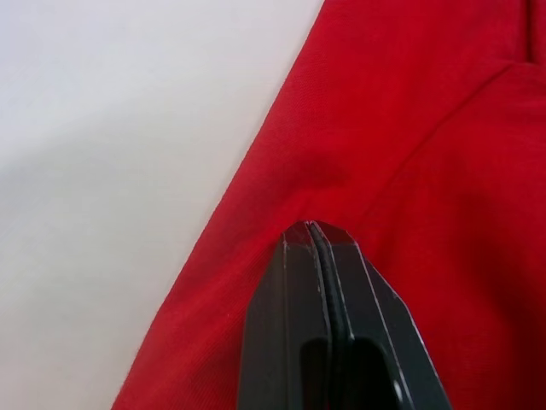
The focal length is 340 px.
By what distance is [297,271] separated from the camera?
66mm

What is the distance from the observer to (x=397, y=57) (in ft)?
0.372

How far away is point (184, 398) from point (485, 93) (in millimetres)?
128

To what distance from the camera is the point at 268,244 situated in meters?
0.089

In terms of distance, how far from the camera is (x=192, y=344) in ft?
0.255

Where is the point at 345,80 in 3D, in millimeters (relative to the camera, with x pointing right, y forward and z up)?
(24, 108, 40)

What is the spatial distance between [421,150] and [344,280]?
0.059 m

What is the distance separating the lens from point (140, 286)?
94 millimetres

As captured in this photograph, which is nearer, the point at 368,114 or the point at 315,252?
the point at 315,252

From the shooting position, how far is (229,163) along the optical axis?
106 millimetres

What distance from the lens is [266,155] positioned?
99 mm

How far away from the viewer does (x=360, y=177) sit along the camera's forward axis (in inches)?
3.98

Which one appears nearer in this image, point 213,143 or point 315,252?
point 315,252

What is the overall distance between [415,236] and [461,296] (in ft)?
0.063

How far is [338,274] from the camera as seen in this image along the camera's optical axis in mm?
67

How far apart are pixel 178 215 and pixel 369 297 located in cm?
6.1

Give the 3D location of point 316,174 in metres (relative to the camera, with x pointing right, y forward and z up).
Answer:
(0.013, 0.100, 0.009)

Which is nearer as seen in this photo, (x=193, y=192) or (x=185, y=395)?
(x=185, y=395)

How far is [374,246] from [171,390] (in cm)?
6.4

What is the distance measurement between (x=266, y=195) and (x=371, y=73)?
0.055 metres

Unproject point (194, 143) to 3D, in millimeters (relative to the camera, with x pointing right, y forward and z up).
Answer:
(-25, 107, 19)
